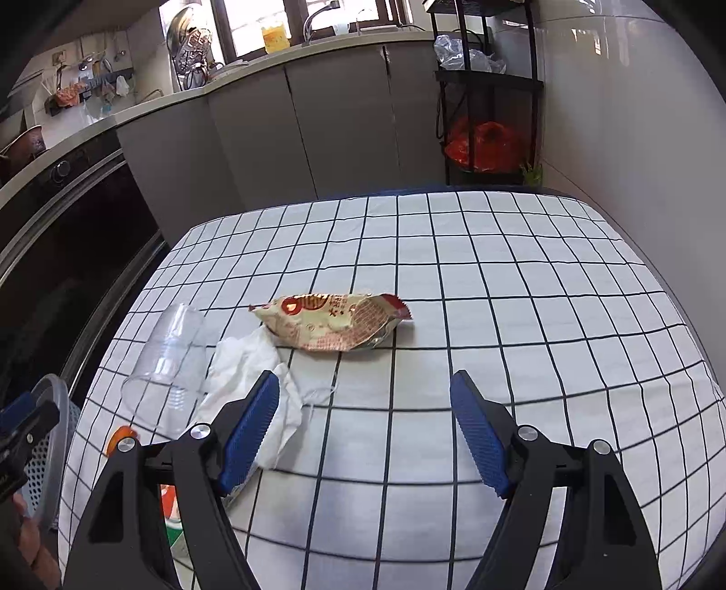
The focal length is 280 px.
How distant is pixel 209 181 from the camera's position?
2.896 ft

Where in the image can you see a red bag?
[486,145]

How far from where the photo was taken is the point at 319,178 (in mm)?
1041

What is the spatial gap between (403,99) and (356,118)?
18.7 cm

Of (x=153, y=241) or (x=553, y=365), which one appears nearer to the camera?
(x=553, y=365)

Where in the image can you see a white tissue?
(254, 368)

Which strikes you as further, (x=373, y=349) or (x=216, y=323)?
(x=216, y=323)

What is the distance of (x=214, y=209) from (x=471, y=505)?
3.787 feet

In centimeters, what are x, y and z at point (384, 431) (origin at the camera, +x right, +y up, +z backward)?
(1.2, -7.4, -15.9)

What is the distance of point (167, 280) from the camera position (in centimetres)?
33.2

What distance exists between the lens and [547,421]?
14.0cm

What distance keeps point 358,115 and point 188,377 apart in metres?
1.000

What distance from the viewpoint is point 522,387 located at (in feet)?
0.526

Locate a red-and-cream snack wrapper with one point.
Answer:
(336, 320)

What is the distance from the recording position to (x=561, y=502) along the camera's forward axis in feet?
0.335

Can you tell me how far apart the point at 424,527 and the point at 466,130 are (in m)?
0.843

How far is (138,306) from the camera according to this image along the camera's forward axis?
30.6cm

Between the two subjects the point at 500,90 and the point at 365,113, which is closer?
the point at 500,90

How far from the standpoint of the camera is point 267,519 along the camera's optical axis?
126 mm

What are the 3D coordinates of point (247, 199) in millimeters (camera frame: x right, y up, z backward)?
(-528, 501, -1122)
